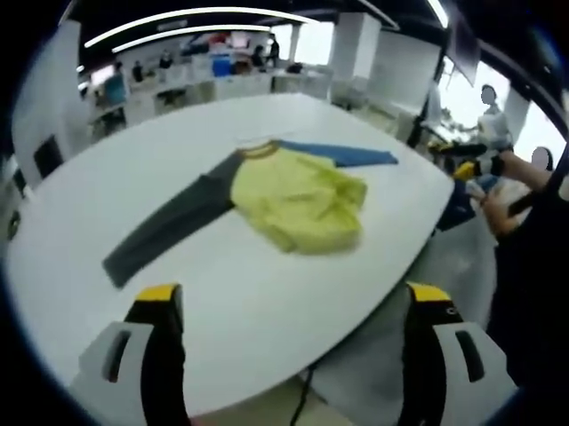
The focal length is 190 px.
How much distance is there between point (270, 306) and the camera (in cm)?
25.4

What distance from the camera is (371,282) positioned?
29.6 cm

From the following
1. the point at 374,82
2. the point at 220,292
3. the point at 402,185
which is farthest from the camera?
the point at 374,82

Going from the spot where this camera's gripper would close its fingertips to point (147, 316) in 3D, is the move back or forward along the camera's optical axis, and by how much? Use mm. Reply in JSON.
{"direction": "back", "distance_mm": 65}

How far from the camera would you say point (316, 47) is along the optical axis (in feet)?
12.275

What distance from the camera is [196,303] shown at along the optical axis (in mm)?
236

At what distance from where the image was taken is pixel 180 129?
63.6cm

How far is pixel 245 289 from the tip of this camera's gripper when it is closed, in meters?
0.177

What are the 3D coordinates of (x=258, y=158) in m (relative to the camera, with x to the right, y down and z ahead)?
(-0.093, -0.138, 0.516)

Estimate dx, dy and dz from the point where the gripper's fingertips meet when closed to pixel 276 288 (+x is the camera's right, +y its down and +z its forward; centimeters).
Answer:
(-2.0, 7.7, 15.2)

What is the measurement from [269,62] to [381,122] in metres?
2.639

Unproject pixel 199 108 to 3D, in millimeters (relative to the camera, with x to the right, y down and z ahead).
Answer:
(-493, -530, 829)

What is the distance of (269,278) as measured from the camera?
0.942 ft

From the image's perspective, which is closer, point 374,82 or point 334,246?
point 334,246

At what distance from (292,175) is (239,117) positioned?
0.470 m

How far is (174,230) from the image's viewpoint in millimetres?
318

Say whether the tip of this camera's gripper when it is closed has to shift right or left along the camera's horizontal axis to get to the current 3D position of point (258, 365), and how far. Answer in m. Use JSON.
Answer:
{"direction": "left", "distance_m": 0.043}

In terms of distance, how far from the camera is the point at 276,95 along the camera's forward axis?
1.101 m

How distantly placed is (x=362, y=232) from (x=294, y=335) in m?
0.246

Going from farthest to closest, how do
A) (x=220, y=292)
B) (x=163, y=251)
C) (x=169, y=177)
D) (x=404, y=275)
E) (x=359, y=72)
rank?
(x=359, y=72)
(x=169, y=177)
(x=404, y=275)
(x=163, y=251)
(x=220, y=292)

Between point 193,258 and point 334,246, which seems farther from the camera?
point 334,246

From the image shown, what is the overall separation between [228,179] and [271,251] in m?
0.218

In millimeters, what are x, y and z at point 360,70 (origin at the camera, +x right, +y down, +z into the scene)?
(1578, -3126, 3271)

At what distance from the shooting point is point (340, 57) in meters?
3.236

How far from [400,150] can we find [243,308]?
0.846 meters

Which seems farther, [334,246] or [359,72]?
[359,72]

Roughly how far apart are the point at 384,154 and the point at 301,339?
0.674 metres
